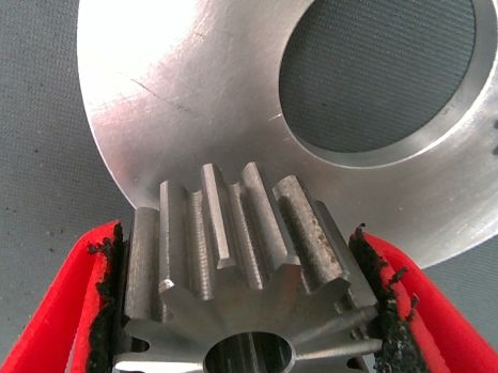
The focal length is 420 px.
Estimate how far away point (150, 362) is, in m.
0.074
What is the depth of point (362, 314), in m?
0.073
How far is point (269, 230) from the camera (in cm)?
7.3
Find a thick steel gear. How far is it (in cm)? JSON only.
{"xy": [249, 297], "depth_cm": 6.9}
